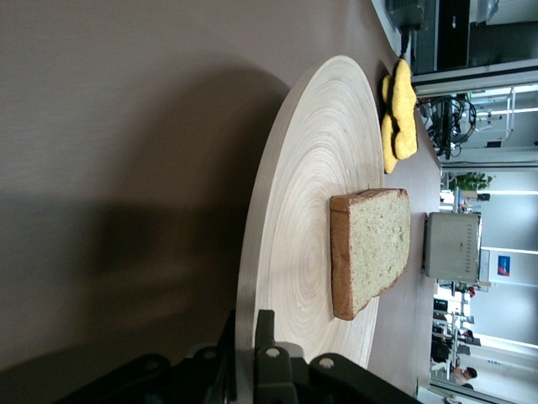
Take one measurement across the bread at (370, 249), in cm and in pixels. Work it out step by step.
Physical size ≈ 10.6 cm
Endpoints: (369, 190), (371, 297)
Size in the image = √((371 - 369)² + (297 - 190)²) = 107 px
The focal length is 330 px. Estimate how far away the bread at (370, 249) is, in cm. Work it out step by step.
Distance from the camera = focal length × physical size / size in the image = 330 × 10.6 / 107 = 32.7 cm
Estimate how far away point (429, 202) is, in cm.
132.2
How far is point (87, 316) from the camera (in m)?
0.131
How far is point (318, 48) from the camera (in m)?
0.317
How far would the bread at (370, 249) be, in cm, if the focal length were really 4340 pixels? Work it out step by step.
Distance from the camera = focal length × physical size / size in the image = 4340 × 10.6 / 107 = 429.9 cm
